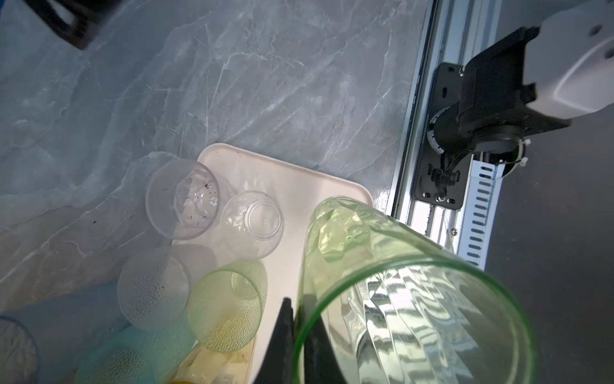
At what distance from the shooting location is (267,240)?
319mm

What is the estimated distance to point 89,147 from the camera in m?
0.345

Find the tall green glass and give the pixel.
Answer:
(415, 292)

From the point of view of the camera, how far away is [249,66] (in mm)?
343

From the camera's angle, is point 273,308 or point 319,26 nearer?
point 273,308

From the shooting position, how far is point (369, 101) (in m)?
0.331

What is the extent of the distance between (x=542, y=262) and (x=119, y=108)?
2.207ft

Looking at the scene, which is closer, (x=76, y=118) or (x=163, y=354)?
(x=163, y=354)

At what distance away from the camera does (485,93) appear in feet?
0.655

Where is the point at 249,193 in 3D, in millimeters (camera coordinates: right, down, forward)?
(-76, 8, 325)

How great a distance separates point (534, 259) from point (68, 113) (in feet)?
2.432

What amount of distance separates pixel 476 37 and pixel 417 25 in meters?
0.092

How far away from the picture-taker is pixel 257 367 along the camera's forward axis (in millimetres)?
305

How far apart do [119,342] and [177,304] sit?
0.184 ft

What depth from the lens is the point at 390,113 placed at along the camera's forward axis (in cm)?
32.9

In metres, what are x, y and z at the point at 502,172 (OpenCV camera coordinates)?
(0.299, -0.021, 0.316)

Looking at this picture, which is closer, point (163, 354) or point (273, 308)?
point (163, 354)

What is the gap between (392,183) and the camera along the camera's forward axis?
0.322 metres
